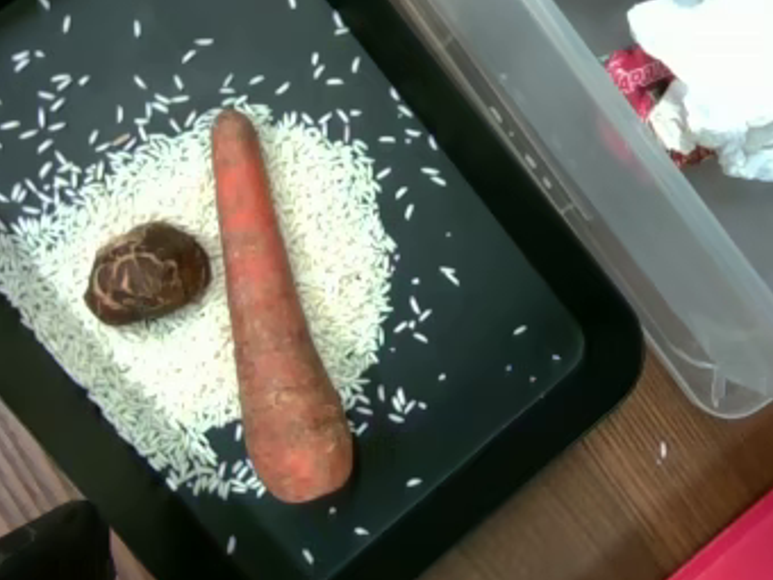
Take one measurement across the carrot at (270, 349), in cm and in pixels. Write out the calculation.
Real size ≈ 12.2 cm
Edge pixels: (214, 170), (316, 496)
Size in the image = √((316 - 214)² + (496 - 170)²) = 342 px
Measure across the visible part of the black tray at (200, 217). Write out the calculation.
Real size ≈ 19.2 cm
Edge pixels: (0, 390), (412, 35)
Size in the image = √((412 - 0)² + (390 - 35)²) = 544 px
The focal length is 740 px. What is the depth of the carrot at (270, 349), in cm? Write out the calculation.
Distance from the camera = focal length × real size / size in the image = 740 × 12.2 / 342 = 26.4 cm
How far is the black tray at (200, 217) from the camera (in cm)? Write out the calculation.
Distance from the camera = focal length × real size / size in the image = 740 × 19.2 / 544 = 26.1 cm
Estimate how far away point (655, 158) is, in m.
0.209
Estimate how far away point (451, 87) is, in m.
0.272
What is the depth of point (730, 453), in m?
0.321
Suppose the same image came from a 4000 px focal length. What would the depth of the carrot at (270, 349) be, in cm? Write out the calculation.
Distance from the camera = focal length × real size / size in the image = 4000 × 12.2 / 342 = 142.7 cm
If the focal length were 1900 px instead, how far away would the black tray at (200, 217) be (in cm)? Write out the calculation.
Distance from the camera = focal length × real size / size in the image = 1900 × 19.2 / 544 = 67.1 cm
